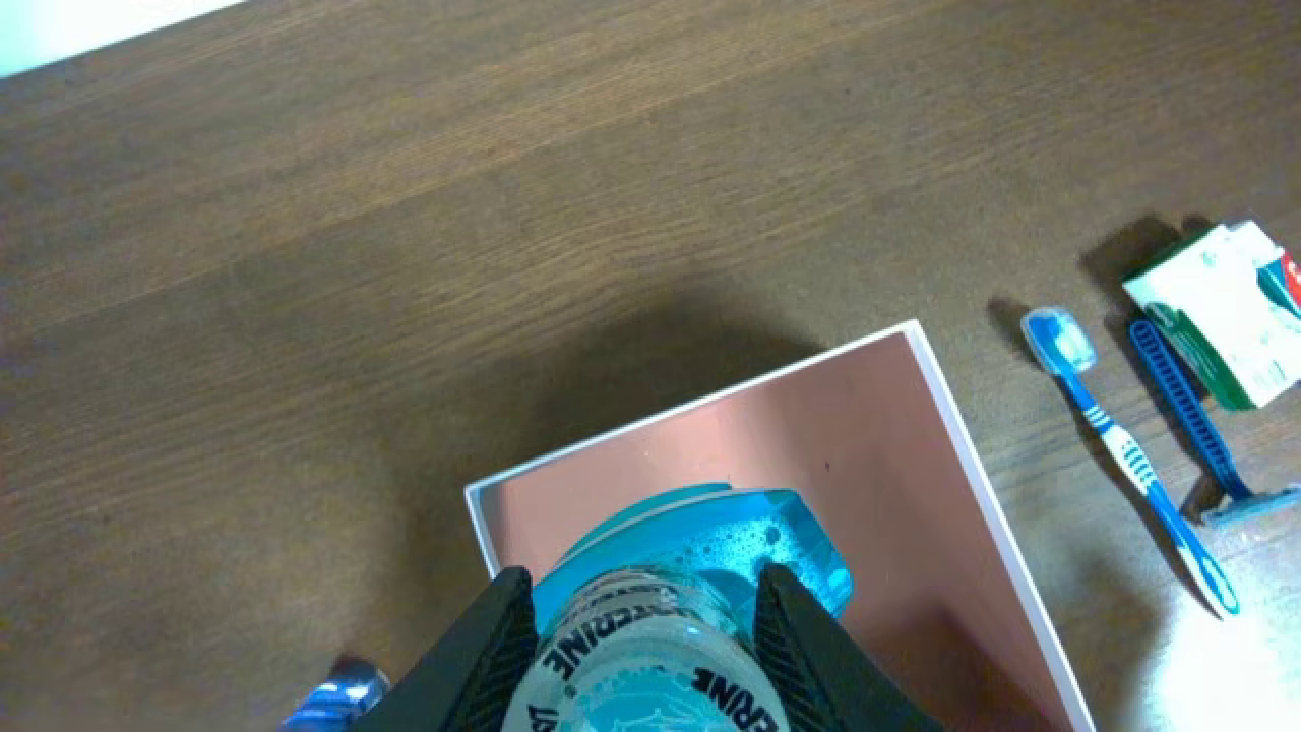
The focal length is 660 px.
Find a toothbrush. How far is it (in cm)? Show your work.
Pixel: (1054, 334)
Edge pixels: (1037, 310), (1238, 611)
Size in pixels = √((1238 - 1037)² + (611 - 310)²) = 362 px
Actual size ≈ 18.5 cm
Depth = focal length · actual size / size in pixels = 660 · 18.5 / 362 = 33.7 cm
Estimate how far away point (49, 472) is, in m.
0.334
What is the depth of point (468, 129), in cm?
36.8
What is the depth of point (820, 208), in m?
0.368
